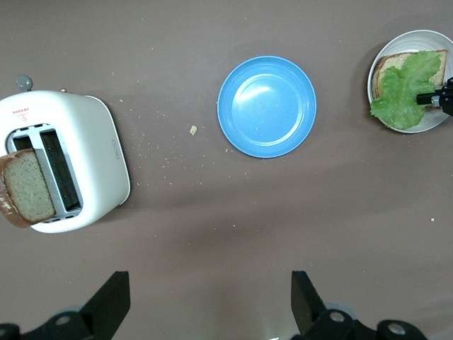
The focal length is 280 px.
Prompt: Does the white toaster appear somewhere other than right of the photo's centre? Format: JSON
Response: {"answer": "yes"}

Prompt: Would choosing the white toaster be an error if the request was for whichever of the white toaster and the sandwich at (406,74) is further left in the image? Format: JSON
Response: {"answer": "no"}

